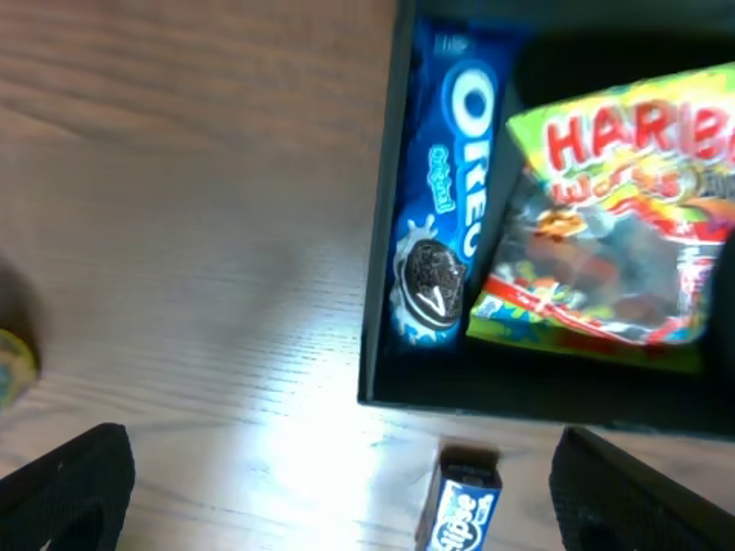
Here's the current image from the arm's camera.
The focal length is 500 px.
[request] After a horizontal flip of this frame, like a selfie preview, where would the Haribo bag at pixel column 625, row 199 appear: left or right?
[reply] left
[request] If this image were split down the middle into two tiles, which tile would lack the part of the Haribo bag at pixel column 625, row 199, left or right?
[reply] left
